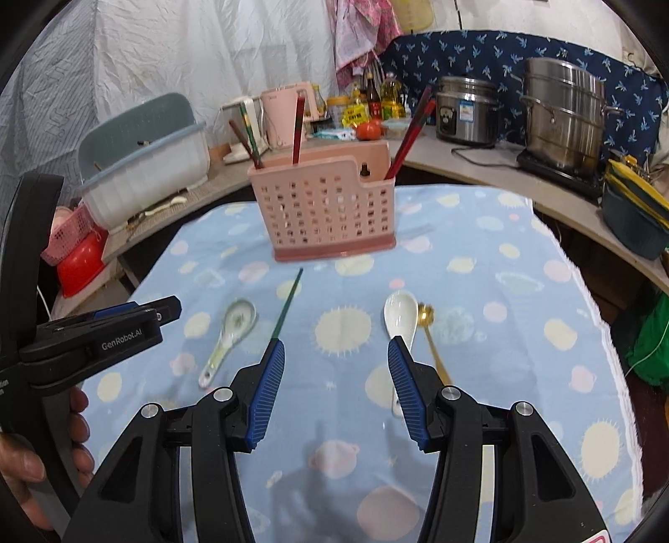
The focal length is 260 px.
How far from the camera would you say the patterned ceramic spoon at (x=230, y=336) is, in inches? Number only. 11.5
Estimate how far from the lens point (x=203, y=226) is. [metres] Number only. 0.511
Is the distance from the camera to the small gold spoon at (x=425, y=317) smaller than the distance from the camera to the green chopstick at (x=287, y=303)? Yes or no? yes
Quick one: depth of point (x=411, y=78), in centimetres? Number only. 98.3
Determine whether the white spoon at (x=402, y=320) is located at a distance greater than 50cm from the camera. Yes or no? no
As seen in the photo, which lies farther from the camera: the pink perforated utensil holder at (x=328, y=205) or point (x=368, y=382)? pink perforated utensil holder at (x=328, y=205)
